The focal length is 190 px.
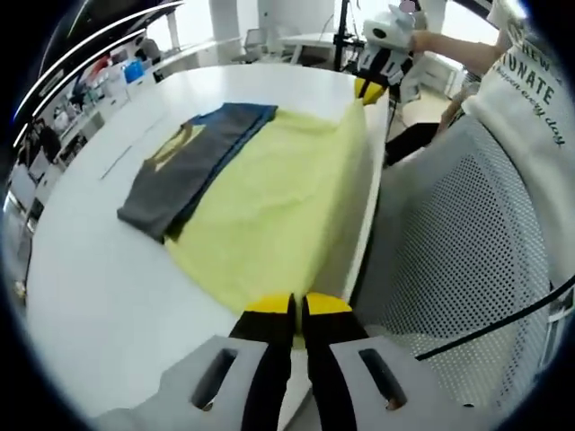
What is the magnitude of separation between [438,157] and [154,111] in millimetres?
740

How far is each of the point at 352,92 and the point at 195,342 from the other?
0.623m

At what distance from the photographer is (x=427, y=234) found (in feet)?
0.509

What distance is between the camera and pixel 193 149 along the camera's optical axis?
0.298 meters

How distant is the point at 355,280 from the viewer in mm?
190

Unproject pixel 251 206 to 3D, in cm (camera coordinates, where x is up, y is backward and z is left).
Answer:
(0.8, -24.1, 5.8)

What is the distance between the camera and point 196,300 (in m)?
0.179

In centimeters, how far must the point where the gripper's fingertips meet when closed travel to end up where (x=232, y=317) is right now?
9.9

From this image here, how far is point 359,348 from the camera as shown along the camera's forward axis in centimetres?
5.5

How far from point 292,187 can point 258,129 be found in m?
0.154

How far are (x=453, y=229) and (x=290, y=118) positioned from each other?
0.342 metres

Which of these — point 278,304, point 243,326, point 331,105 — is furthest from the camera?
point 331,105

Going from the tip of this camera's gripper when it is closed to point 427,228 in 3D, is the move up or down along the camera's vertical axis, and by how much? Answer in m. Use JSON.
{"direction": "up", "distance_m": 0.035}

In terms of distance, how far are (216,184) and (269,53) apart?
3.193m

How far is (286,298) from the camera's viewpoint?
10.5 centimetres

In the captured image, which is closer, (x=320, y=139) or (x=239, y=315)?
(x=239, y=315)

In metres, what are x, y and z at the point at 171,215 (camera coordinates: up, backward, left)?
(-0.003, -0.221, 0.171)

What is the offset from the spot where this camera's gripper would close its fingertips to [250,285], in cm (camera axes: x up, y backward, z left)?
(-2.4, -6.0, 4.5)

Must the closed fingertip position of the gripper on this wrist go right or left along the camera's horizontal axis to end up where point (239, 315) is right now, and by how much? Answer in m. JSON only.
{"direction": "left", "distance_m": 0.056}

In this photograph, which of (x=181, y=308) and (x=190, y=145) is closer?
(x=181, y=308)

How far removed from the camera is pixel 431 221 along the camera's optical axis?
15.6 cm

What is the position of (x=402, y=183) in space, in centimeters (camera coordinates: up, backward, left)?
(4.0, -23.0, -14.7)

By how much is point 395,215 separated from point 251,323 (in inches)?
8.13

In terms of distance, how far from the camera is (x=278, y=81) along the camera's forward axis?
484 mm

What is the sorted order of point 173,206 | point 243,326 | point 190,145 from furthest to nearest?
point 190,145 > point 173,206 > point 243,326

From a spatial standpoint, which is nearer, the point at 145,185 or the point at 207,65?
the point at 145,185

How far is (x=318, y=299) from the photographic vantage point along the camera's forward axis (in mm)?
103
